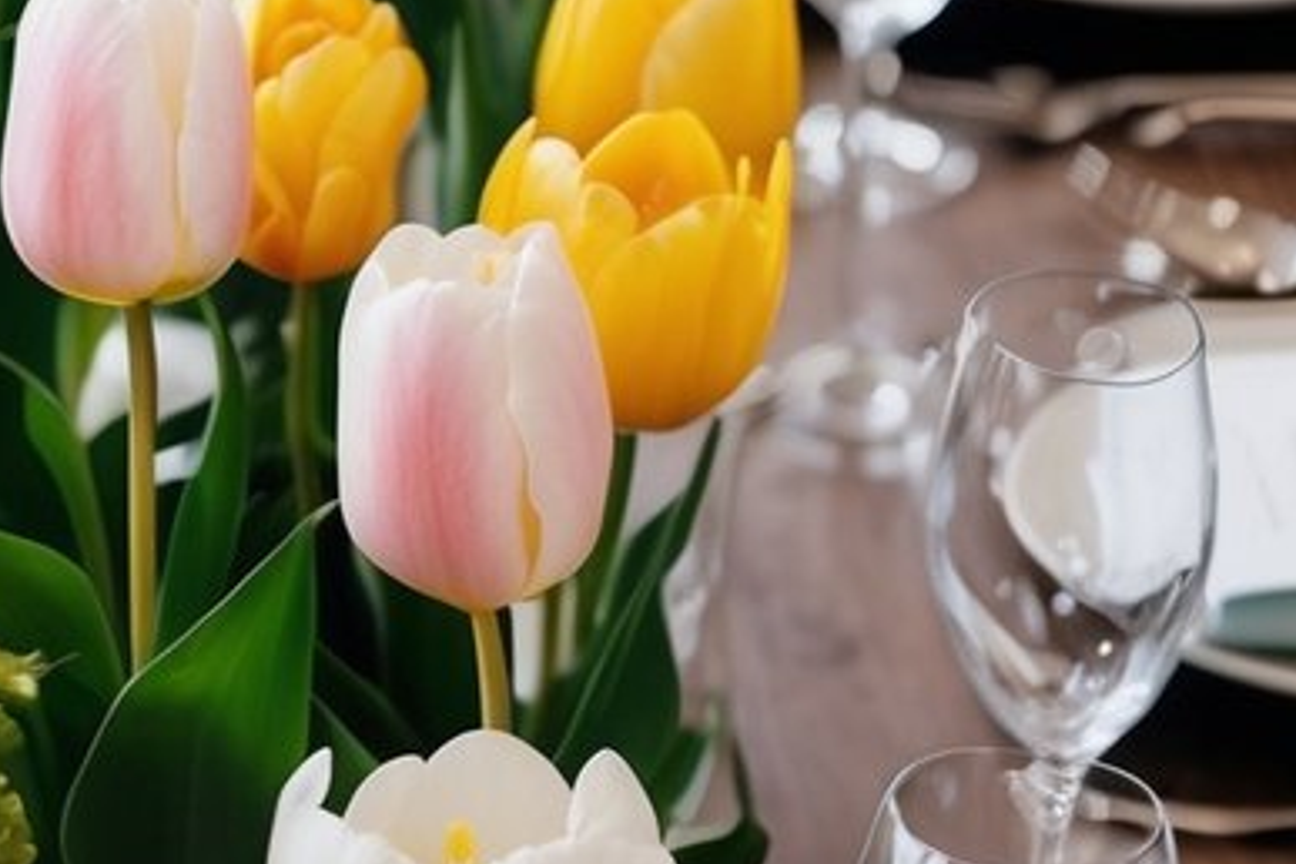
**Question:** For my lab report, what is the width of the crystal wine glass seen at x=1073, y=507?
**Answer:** My estimate is 0.2 feet.

